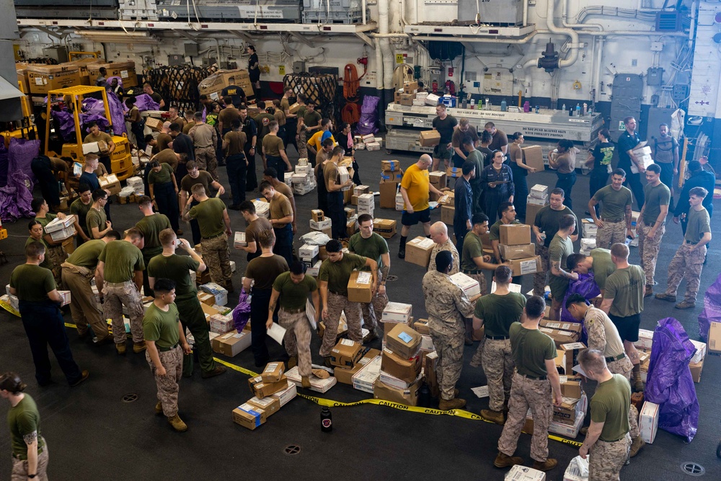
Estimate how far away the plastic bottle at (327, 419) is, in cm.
707.0
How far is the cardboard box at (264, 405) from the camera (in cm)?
740.6
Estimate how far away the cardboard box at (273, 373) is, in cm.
753.7
